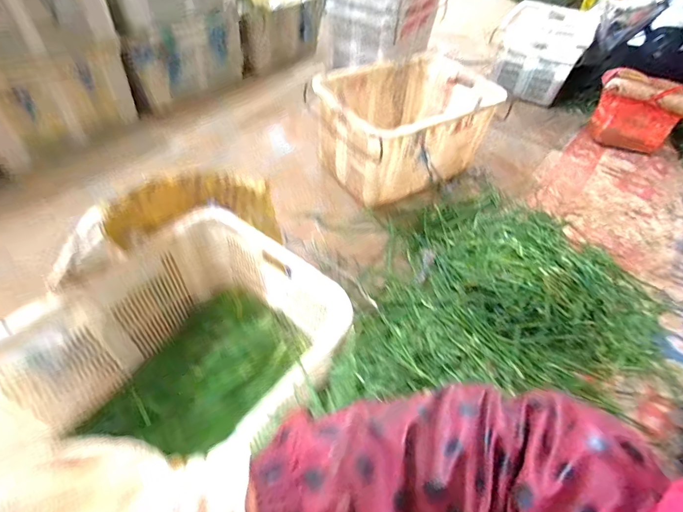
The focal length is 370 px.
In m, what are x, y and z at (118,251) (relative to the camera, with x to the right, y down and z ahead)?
(-0.413, -0.008, 0.676)

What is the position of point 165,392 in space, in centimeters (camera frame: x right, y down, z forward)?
(-40.1, 31.0, 82.9)

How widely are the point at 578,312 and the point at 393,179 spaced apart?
68.2 cm

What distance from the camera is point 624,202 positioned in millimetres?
1467

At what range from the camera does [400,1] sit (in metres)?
1.62

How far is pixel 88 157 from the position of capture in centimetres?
147.6

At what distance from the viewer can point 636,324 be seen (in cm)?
108.4

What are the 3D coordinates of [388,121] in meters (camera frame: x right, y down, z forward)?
(0.201, -0.579, 1.595)

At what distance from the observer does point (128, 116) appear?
153.9 centimetres

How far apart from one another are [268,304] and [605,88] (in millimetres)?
1679

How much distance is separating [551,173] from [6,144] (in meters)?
2.06

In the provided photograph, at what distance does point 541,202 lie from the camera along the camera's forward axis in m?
1.44

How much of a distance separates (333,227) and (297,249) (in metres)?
0.16

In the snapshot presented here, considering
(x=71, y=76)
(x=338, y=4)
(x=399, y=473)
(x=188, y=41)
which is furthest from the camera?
(x=338, y=4)

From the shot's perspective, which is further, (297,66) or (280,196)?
(297,66)

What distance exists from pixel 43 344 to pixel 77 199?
3.290 feet

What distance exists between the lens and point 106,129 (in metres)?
1.49

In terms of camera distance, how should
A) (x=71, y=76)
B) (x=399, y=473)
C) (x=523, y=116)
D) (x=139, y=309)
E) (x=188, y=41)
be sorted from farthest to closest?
(x=523, y=116) → (x=188, y=41) → (x=71, y=76) → (x=139, y=309) → (x=399, y=473)

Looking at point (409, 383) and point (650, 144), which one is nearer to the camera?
point (409, 383)

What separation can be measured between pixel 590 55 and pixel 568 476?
2010 millimetres

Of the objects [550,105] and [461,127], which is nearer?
[461,127]

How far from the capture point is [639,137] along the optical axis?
1617 mm

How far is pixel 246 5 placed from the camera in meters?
1.72
